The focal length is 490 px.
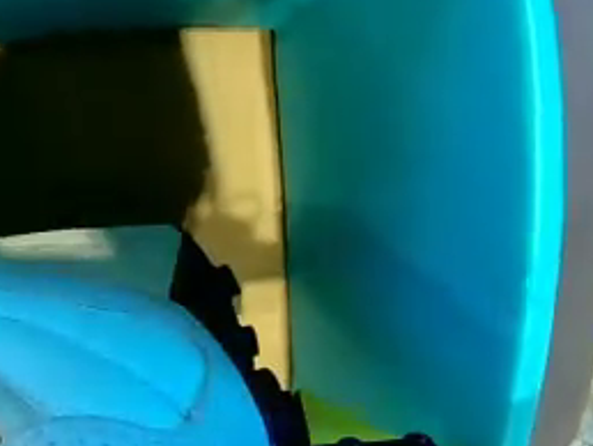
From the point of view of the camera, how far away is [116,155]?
0.578ft

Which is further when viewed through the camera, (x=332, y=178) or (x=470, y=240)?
(x=332, y=178)

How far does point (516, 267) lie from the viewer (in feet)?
0.24

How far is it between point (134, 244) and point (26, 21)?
85 millimetres

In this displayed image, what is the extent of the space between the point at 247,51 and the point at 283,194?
6.0 cm

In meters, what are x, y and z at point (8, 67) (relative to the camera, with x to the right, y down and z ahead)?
(-0.109, -0.059, 0.155)

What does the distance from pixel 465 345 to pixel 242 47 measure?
0.14m

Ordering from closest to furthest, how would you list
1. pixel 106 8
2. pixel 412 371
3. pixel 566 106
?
1. pixel 412 371
2. pixel 106 8
3. pixel 566 106

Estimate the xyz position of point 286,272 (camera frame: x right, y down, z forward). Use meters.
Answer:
(-0.004, 0.021, 0.208)

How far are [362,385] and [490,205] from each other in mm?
83

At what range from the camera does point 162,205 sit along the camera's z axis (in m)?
0.18

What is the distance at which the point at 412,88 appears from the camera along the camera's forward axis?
9.6 cm

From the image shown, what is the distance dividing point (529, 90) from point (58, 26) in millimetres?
148

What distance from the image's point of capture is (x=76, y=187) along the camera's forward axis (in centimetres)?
17.4

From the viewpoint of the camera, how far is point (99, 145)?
0.569 ft

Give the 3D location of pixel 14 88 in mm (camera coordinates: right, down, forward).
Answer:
(-107, -51, 158)

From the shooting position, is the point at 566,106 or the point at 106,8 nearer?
the point at 106,8

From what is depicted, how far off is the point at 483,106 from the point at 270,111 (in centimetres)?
12.6

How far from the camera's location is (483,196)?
0.08 m

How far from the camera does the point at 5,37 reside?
0.472 feet

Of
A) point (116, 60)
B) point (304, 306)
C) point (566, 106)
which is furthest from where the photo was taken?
point (566, 106)

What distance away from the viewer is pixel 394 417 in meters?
0.12
